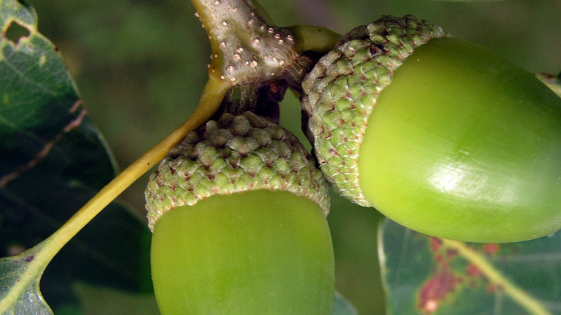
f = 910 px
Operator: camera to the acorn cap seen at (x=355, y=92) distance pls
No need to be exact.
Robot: 8 cm
